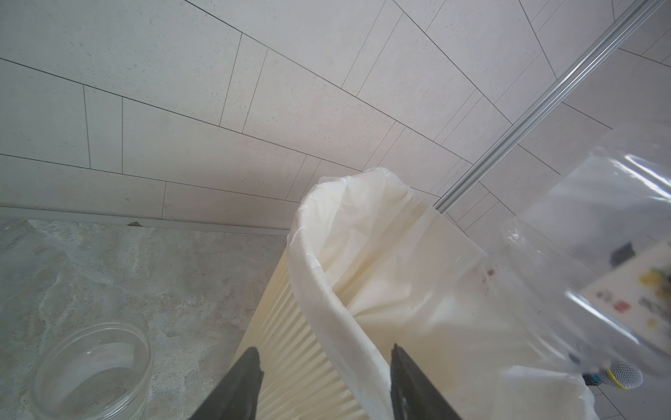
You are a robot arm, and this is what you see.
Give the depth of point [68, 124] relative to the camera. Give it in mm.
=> 326 millimeters
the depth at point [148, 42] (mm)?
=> 296 millimeters
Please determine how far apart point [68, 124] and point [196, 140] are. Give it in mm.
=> 155 millimeters
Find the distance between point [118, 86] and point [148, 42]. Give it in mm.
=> 72 millimeters
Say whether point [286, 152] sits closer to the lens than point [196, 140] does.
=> no
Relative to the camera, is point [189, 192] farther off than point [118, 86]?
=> yes
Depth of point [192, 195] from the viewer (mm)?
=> 466 millimeters
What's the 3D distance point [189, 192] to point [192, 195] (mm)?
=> 9 millimeters
